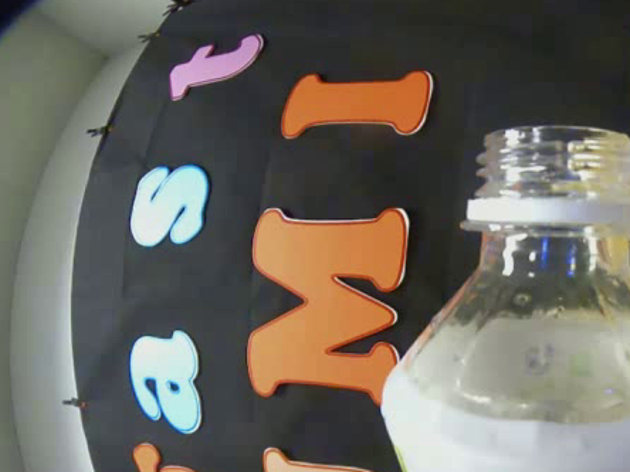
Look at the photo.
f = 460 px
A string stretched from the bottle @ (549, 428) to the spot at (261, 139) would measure 0.93 metres.
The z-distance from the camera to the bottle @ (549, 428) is 0.05 metres.
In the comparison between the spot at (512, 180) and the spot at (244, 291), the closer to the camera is the spot at (512, 180).
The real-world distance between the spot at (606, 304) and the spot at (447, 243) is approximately 0.67 metres.
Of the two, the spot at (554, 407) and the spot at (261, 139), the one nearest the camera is the spot at (554, 407).
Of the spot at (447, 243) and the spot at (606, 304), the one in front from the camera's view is the spot at (606, 304).
